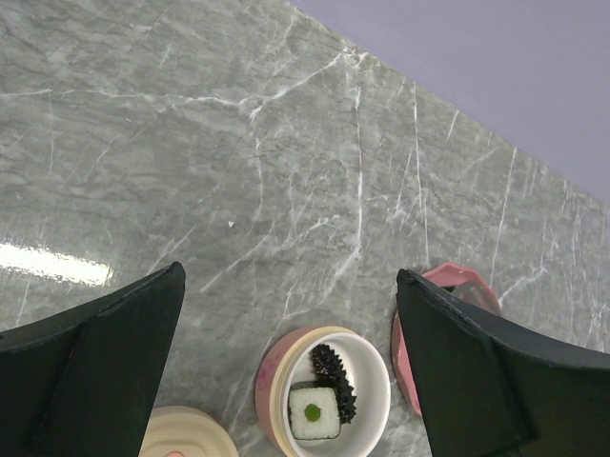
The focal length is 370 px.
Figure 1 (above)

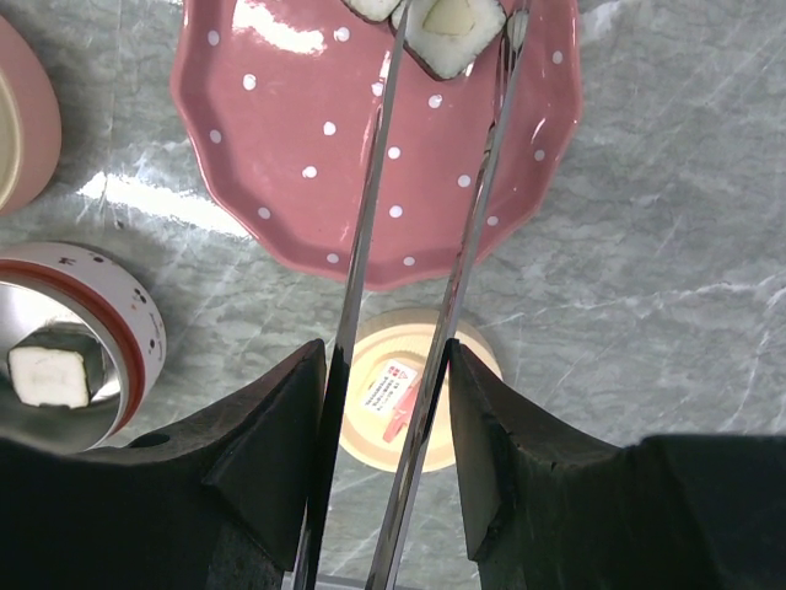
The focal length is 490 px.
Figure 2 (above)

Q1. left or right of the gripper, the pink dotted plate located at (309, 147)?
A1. That's left.

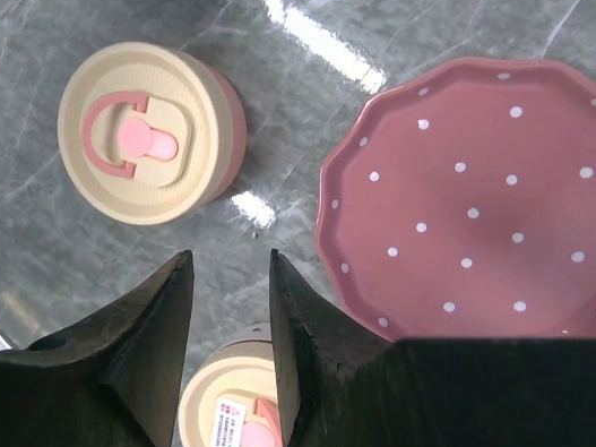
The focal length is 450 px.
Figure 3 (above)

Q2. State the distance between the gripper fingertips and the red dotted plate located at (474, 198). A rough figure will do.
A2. Approximately 8 inches.

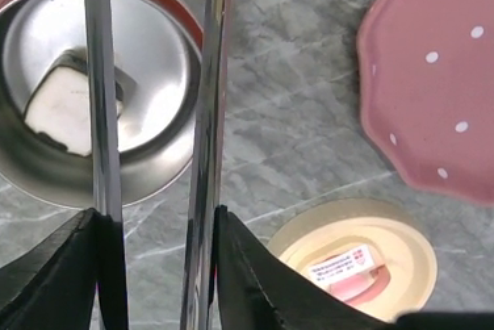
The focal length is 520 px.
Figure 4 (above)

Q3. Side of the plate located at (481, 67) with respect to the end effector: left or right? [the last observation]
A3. From what I can see, right.

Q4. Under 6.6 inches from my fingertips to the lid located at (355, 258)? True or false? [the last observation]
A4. false

